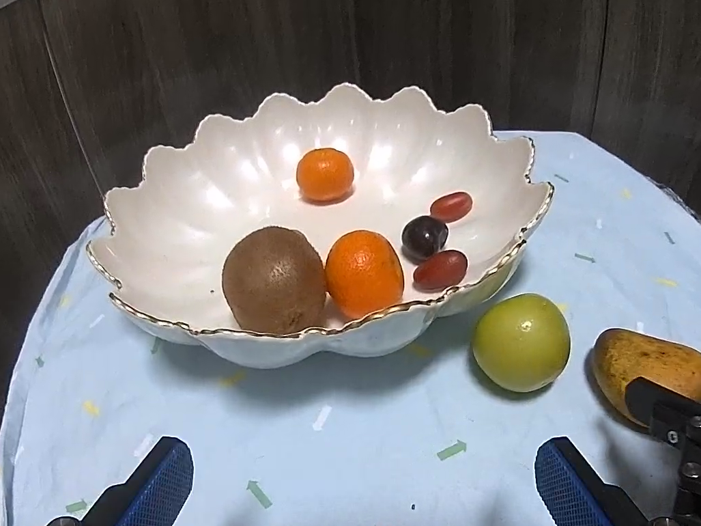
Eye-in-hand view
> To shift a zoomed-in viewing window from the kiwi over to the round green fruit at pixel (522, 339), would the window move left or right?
right
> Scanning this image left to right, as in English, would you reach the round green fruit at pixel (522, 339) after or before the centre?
after
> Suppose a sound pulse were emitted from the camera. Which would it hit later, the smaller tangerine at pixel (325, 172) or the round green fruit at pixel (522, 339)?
the smaller tangerine
